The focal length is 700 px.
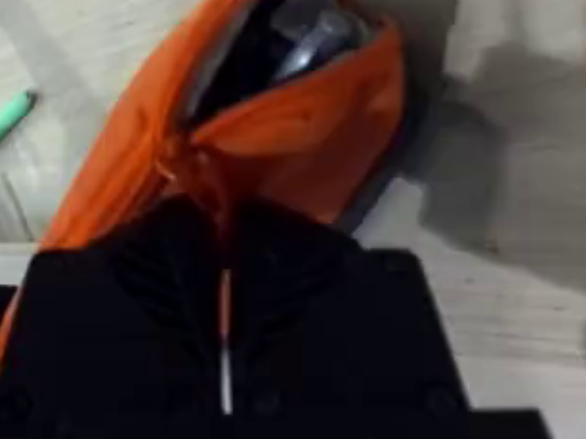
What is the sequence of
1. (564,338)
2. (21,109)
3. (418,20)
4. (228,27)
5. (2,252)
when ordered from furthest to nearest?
(2,252) > (21,109) > (564,338) > (418,20) > (228,27)

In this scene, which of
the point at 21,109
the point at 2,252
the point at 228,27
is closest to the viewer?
the point at 228,27

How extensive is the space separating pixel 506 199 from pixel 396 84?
54 millimetres

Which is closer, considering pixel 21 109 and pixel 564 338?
pixel 564 338

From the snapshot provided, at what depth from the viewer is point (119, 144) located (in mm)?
199

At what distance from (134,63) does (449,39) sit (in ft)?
0.461

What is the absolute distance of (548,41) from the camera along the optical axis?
7.90 inches

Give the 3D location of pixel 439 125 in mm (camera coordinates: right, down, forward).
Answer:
(47, -31, 230)

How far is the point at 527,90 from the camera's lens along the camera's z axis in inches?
8.26

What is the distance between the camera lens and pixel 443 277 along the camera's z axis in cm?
25.4

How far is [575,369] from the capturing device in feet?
0.792

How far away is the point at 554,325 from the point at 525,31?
0.315ft

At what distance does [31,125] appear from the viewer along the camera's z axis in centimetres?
35.4

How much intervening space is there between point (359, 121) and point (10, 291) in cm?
17.9

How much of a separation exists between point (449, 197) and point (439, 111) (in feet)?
0.098

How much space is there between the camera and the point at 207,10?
195 millimetres

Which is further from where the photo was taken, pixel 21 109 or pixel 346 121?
pixel 21 109

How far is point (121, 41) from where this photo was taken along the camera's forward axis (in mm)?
293

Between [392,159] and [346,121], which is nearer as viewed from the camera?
[346,121]

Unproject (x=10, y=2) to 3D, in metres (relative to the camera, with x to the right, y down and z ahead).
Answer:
(-0.139, -0.106, 0.324)

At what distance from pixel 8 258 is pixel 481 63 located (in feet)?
1.055

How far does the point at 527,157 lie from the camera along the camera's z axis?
21.9 cm

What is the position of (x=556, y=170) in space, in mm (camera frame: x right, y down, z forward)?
(77, -15, 216)
